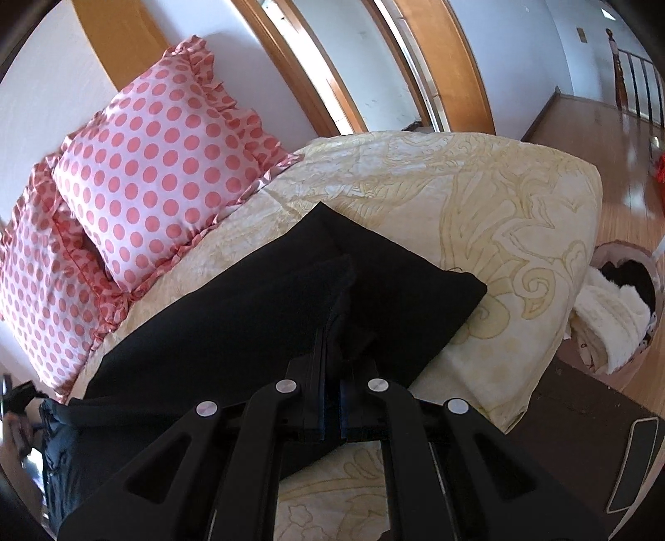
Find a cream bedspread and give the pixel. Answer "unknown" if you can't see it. 478,217
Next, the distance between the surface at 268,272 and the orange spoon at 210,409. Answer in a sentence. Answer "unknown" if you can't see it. unknown
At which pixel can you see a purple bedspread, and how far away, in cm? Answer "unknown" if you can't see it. unknown
